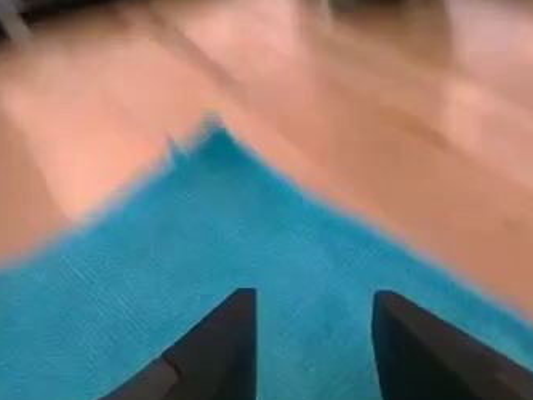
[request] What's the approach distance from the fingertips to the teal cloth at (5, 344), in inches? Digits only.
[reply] 1.3
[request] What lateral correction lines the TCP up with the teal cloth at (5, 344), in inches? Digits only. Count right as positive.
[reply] -3.6
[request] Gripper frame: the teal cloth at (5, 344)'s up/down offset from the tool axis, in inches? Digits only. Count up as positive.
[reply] -1.2
